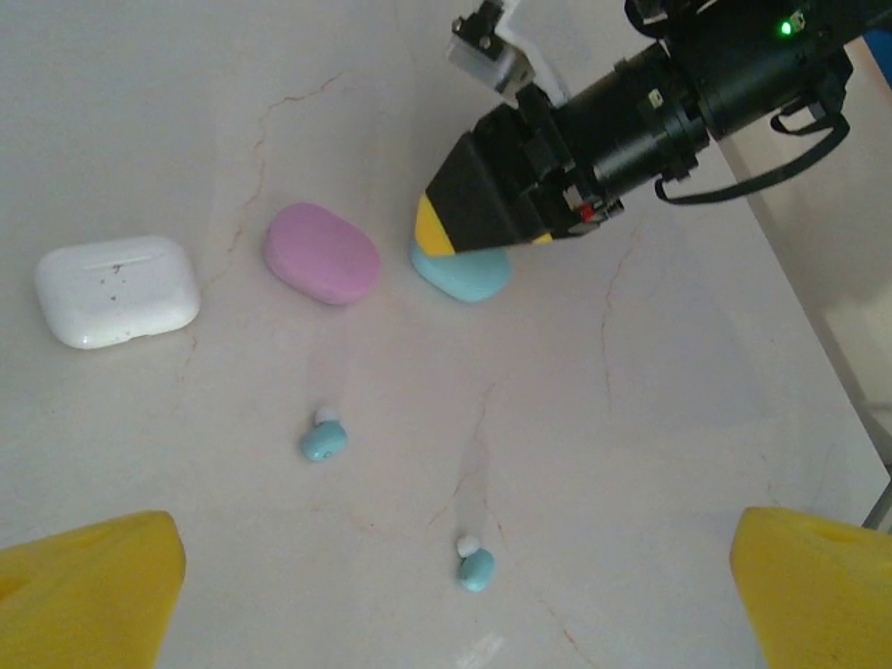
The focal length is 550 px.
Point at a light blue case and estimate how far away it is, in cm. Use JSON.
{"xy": [471, 276], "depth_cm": 32.3}
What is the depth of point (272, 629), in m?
0.237
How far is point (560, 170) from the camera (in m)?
0.255
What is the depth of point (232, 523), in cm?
24.2
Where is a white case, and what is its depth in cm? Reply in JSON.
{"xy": [117, 289], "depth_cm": 22.7}
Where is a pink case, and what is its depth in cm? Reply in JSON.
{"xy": [322, 251], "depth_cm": 27.5}
